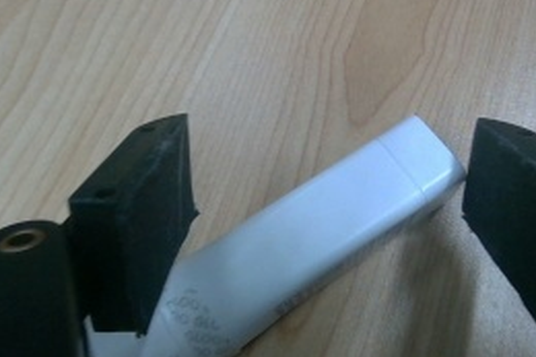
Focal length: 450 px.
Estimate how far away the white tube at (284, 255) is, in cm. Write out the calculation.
Actual size ≈ 2.0 cm
Opposite edges: (256, 216), (310, 291)
Apparent size = √((310 - 256)² + (291 - 216)²) = 92 px
Distance from the camera = focal length × actual size / apparent size = 450 × 2.0 / 92 = 9.8 cm
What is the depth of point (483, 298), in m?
0.106
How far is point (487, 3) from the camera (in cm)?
14.2
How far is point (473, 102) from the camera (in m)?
0.128
